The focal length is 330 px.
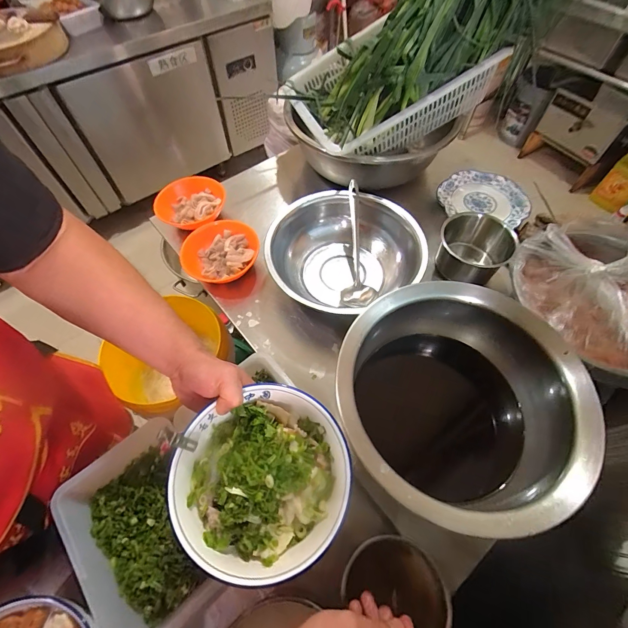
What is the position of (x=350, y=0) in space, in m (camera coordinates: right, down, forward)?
(0.238, -2.034, 2.137)

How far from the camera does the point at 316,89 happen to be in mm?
786

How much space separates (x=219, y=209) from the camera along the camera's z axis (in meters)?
0.731

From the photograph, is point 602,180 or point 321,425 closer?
point 321,425

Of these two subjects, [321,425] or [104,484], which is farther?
[104,484]

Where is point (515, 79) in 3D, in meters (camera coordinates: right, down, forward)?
(1.014, -1.180, 1.661)

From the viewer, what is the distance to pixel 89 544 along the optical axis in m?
0.435

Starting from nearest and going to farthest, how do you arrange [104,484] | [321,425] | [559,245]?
[321,425], [104,484], [559,245]

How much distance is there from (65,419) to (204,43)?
5.647 ft

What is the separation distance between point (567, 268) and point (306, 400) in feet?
1.591

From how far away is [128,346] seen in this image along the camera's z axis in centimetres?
41.9

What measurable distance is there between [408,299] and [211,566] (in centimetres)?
37.5

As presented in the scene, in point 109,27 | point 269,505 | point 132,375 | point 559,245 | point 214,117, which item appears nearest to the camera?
point 269,505

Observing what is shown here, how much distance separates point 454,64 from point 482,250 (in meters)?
0.349

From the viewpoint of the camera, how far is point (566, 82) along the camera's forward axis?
1.538m

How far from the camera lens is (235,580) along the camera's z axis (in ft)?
1.061

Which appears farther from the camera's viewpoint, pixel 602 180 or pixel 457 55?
pixel 602 180

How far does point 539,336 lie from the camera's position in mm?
411

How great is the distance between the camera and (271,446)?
385 mm

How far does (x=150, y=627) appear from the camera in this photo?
1.385ft

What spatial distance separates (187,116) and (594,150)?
2.171 m

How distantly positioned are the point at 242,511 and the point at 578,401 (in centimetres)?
38.6

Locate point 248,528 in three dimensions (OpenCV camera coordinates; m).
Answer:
(-0.070, 0.231, 0.356)
